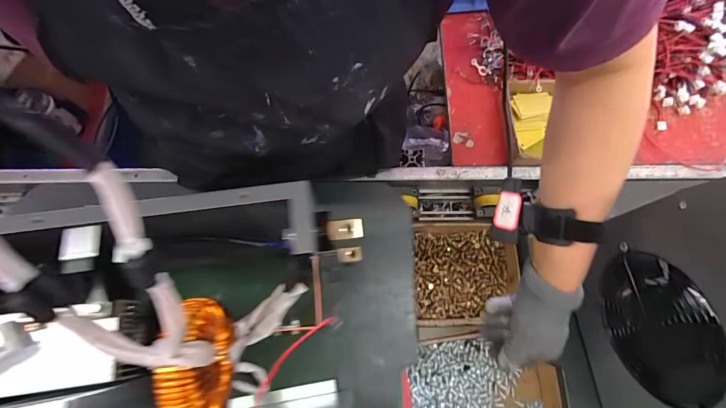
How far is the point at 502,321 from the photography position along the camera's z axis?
456 millimetres

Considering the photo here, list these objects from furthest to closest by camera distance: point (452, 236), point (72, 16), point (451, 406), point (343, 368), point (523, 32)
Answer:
point (452, 236)
point (451, 406)
point (343, 368)
point (523, 32)
point (72, 16)

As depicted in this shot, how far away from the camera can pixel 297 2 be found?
15.8 centimetres

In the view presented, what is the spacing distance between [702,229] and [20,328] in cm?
58.2

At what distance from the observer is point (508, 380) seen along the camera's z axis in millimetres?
551

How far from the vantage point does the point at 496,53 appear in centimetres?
62.9

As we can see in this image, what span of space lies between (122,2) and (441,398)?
22.69 inches

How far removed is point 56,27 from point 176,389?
0.916ft

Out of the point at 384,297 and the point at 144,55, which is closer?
the point at 144,55

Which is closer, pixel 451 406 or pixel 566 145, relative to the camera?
pixel 566 145

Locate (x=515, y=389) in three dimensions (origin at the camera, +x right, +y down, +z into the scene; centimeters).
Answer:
(23.2, 28.1, 54.9)

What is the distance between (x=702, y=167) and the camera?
57.8cm

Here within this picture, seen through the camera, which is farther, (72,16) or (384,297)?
(384,297)

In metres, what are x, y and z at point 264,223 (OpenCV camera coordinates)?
(-0.117, 0.024, 0.439)

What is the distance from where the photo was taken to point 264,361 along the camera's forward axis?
0.443 meters

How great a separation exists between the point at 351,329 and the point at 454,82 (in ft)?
1.480

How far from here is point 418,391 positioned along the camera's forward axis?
53.9cm

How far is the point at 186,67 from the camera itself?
0.693 feet

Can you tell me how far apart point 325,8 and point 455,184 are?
19.66 inches

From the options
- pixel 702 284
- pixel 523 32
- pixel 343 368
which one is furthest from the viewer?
pixel 343 368

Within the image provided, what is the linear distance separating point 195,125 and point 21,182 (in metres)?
0.496

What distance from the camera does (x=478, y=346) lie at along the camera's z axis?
56.5cm

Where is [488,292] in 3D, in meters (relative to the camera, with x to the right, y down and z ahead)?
(0.201, 0.141, 0.580)
